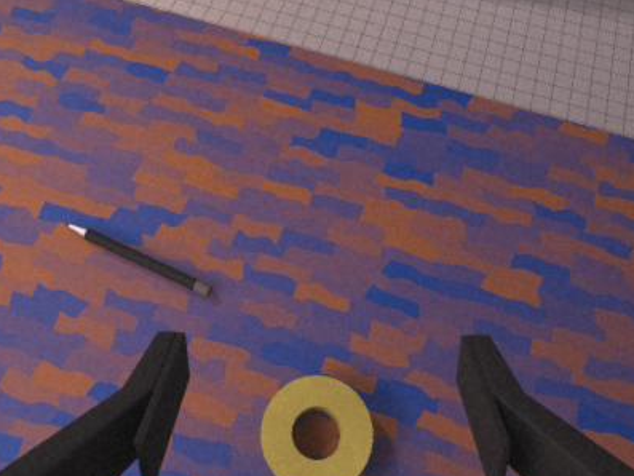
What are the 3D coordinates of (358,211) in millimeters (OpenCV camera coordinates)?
(33, -21, 450)

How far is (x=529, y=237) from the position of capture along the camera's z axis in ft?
1.467

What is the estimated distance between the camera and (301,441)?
382 mm

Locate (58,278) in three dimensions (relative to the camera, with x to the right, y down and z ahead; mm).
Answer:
(-189, 30, 420)

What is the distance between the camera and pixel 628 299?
16.94 inches

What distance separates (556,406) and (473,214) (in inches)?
5.91

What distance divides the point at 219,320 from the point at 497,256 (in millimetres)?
214

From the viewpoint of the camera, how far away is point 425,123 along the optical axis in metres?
0.485

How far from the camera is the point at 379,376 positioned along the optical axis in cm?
40.1

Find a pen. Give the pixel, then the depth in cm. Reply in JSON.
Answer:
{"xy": [144, 261], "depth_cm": 41.8}

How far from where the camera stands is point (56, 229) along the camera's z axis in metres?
0.435

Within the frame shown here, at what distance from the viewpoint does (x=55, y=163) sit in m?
0.457

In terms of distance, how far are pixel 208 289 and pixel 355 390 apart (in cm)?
12.5

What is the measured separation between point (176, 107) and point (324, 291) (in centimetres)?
20.3

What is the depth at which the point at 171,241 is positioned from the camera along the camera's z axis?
0.434 meters
